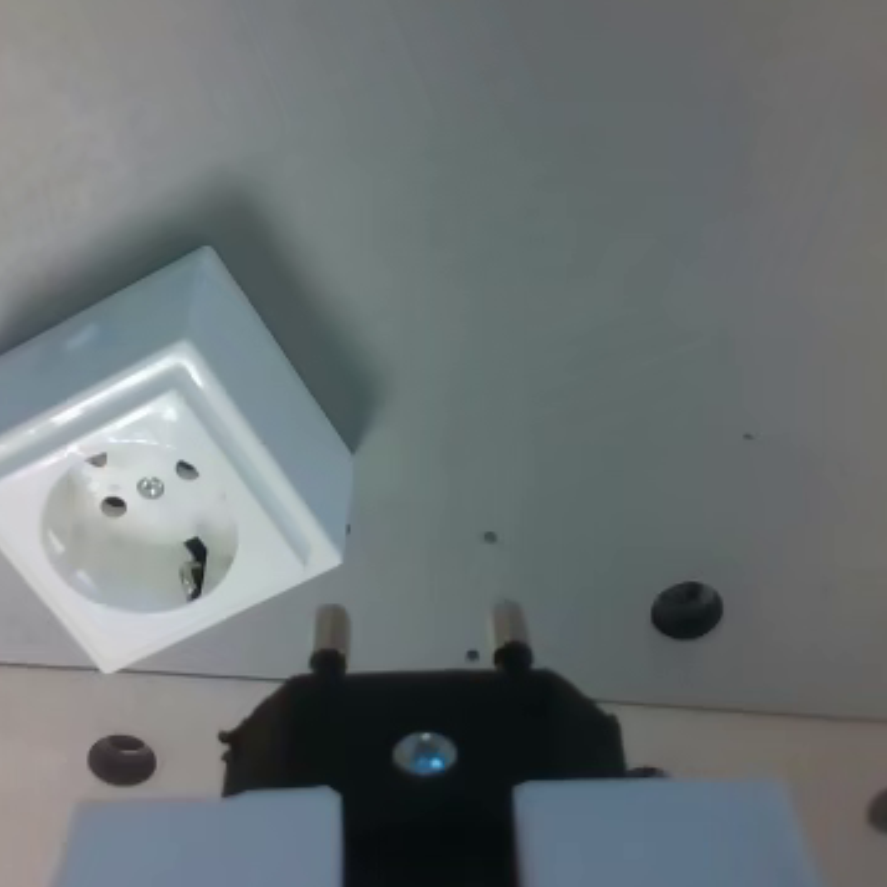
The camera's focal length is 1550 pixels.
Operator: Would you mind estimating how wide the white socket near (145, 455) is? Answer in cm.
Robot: 7.1
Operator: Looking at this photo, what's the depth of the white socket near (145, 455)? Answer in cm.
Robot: 31.6
